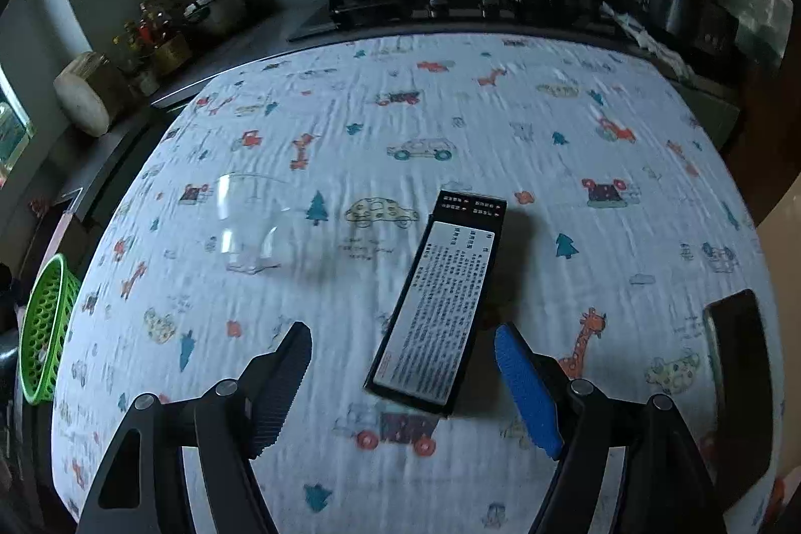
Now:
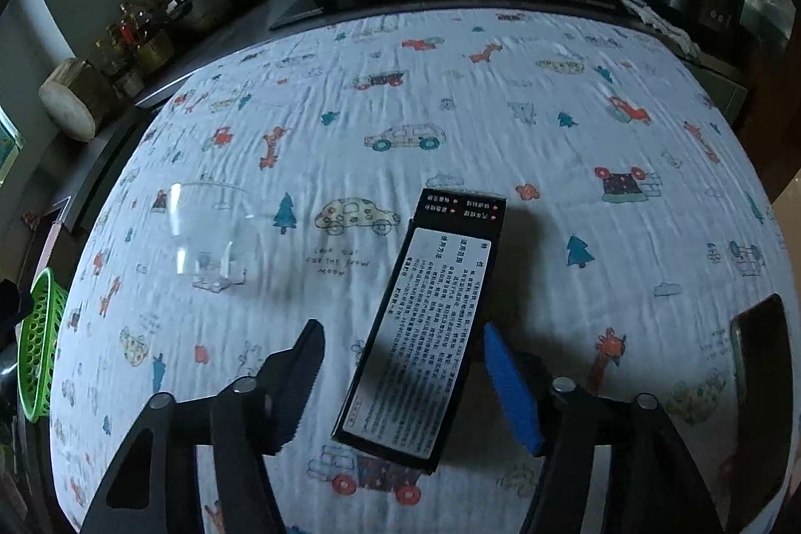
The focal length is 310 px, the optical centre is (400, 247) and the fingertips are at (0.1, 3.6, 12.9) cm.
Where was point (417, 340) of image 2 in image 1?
[436, 307]
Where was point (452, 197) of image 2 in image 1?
[463, 198]
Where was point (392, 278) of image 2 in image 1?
[415, 260]
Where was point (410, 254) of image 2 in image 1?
[430, 241]
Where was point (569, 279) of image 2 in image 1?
[557, 267]
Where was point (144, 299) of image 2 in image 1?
[173, 282]
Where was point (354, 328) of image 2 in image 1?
[380, 303]
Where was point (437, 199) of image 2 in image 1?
[451, 199]
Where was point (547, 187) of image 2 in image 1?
[540, 194]
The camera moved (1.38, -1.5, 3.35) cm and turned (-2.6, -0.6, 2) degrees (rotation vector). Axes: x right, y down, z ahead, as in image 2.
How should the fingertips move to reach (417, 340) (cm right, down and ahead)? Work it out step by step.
In image 1: (436, 307)
Lens distortion: small
Without the rotation = (436, 307) rotated by (2.6, 0.6, -2) degrees = (441, 291)
Disparity in y = 291 - 340 = -49 px
Pixels from centre = 291 - 247 = 44 px
Depth = (focal length × move down - pixels from centre × move ahead) / disparity = (310 × (-1.5) - 44 × 3.35) / (-49) = (-465 - 147.4) / (-49) = -612.4 / (-49) = 12.5 cm
Right of the camera ≈ 0.7 cm
Down from the camera ≈ 3.9 cm
From the fingertips = (right, down, depth) - fingertips = (0.7, 3.9, 12.5) - (0.1, 3.6, 12.9) = (0.6, 0.3, -0.4) cm
Between the fingers? yes
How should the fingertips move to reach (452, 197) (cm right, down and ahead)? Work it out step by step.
In image 1: (463, 198)
Lens distortion: small
Without the rotation = (463, 198) rotated by (2.6, 0.6, -2) degrees = (465, 181)
Disparity in y = 181 - 197 = -16 px
Pixels from centre = 181 - 247 = -66 px
Depth = (focal length × move down - pixels from centre × move ahead) / disparity = (310 × (-1.5) - (-66) × 3.35) / (-16) = (-465 - (-221.1)) / (-16) = -243.9 / (-16) = 15.2 cm
Right of the camera = (x - centre x) × depth / focal length = (452 - 400) × 15.2 / 310 = 2.5 cm
Down from the camera = (y - centre y) × depth / focal length = (197 - 247) × 15.2 / 310 = -2.5 cm
From the fingertips = (right, down, depth) - fingertips = (2.5, -2.5, 15.2) - (0.1, 3.6, 12.9) = (2.4, -6.1, 2.3) cm
Between the fingers? no
